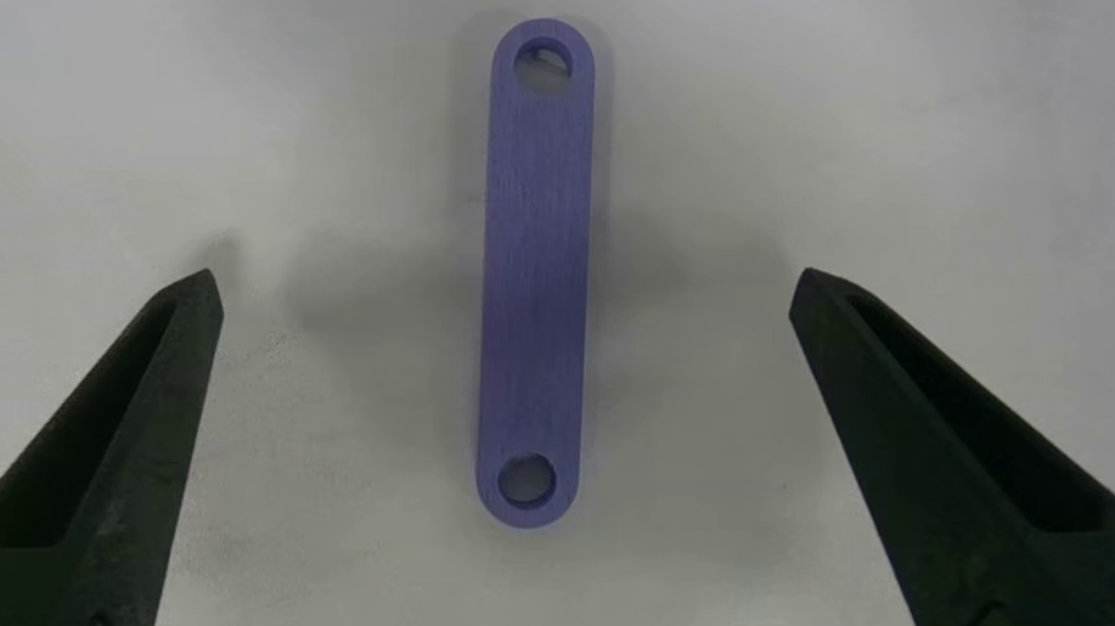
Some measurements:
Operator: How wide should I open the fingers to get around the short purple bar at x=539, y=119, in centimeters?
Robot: 1.8 centimeters
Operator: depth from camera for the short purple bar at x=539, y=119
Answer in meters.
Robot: 0.136 meters
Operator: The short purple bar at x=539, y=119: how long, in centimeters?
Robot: 8.8 centimeters
